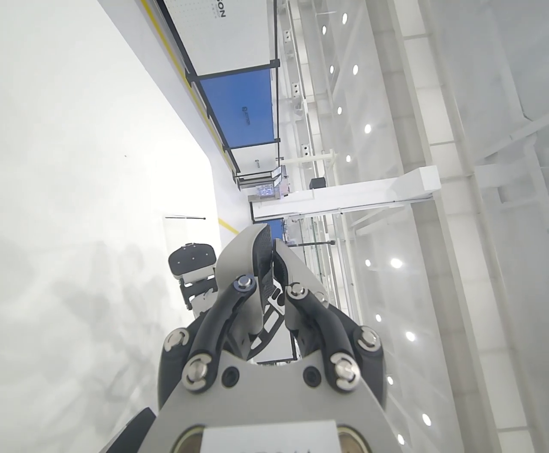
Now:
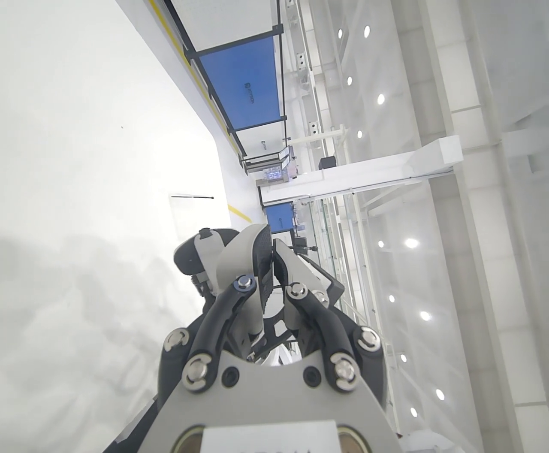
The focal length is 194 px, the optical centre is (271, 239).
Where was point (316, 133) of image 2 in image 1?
[308, 155]
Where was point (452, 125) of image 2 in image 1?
[430, 156]
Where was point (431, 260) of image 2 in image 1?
[414, 281]
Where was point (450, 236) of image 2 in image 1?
[431, 258]
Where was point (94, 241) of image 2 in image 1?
[96, 257]
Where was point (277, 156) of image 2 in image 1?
[269, 174]
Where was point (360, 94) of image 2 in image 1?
[349, 123]
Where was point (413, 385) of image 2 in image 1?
[399, 407]
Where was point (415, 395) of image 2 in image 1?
[402, 420]
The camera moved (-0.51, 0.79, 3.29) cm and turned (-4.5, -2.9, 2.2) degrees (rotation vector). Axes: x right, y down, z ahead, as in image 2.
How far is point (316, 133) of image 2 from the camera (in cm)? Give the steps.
Same point in image 1: (308, 155)
Lens distortion: small
Corrected for the turn = (308, 155) rotated by (4.5, 2.9, -2.2) degrees = (316, 134)
Parallax in y = 134 - 133 = 1 px, too small to triangulate
Depth ≈ 413.4 cm
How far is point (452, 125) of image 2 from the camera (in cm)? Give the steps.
Same point in image 1: (430, 156)
Lens distortion: small
Corrected for the turn = (430, 156) rotated by (4.5, 2.9, -2.2) degrees = (450, 126)
Parallax in x = 450 - 452 = -2 px, too small to triangulate
Depth ≈ 209.1 cm
